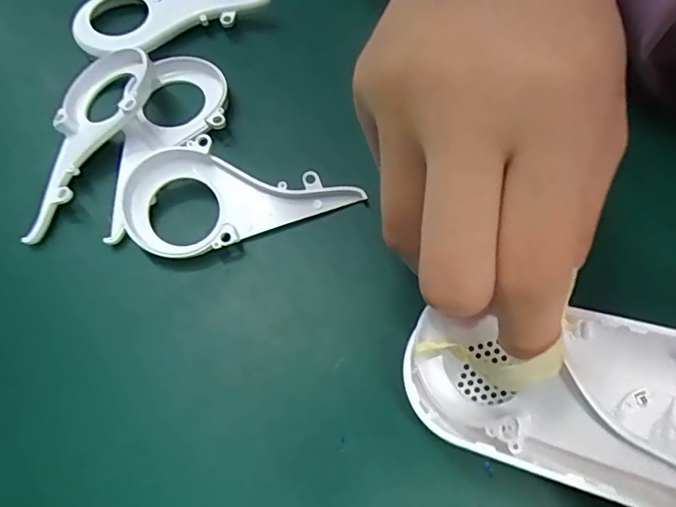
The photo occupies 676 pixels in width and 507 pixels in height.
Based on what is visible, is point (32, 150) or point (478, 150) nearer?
point (478, 150)

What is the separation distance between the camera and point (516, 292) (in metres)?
0.123

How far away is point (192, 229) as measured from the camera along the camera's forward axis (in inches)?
8.68

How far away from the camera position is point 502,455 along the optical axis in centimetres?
15.6

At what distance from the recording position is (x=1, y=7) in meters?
0.467

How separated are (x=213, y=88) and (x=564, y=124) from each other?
0.180m

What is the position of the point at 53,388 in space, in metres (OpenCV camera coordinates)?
(-0.357, 0.170, 0.675)

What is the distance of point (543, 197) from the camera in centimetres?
11.7

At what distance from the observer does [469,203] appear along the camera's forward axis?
4.71 inches

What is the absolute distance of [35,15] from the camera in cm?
47.8

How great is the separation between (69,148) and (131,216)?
55 millimetres

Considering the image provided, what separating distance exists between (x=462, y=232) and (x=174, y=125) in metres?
0.167

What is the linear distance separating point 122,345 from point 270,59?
1.714ft

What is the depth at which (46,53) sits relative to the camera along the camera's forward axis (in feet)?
1.708

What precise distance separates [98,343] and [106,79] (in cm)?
51.5

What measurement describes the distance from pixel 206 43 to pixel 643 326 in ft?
0.754

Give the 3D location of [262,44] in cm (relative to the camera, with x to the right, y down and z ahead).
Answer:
(-3.9, -10.8, 27.7)

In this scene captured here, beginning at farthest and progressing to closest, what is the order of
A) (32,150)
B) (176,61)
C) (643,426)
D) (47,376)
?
1. (47,376)
2. (32,150)
3. (176,61)
4. (643,426)

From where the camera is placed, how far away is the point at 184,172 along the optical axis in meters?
0.220

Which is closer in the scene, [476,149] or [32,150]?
[476,149]

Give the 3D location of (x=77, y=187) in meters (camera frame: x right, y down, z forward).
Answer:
(-0.110, -0.028, 0.229)

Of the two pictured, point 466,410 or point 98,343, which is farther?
point 98,343

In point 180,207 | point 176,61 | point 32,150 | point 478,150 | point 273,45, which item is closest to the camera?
point 478,150
